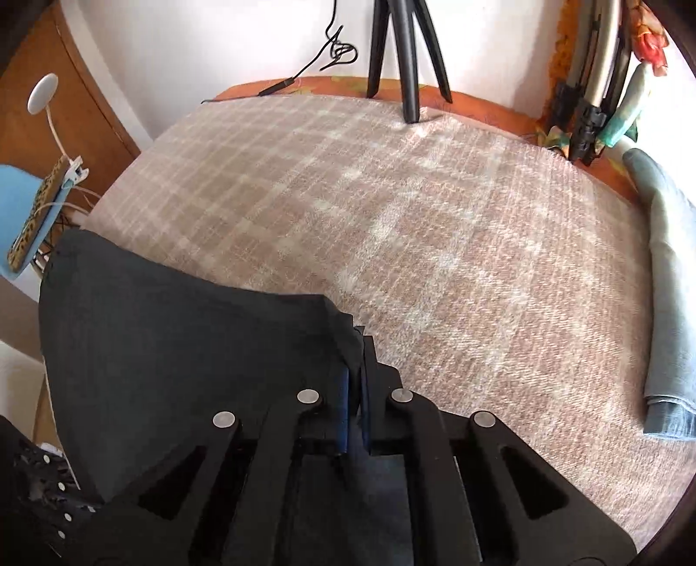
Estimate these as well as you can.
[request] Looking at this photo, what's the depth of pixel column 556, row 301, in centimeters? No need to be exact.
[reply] 13 centimeters
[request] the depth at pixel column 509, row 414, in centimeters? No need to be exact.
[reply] 11 centimeters
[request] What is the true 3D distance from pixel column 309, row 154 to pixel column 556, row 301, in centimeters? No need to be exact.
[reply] 23 centimeters
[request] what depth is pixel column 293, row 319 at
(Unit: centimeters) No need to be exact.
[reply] 13 centimeters
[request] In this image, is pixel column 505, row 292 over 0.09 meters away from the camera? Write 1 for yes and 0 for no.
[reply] 1
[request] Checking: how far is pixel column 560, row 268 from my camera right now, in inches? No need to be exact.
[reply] 5 inches
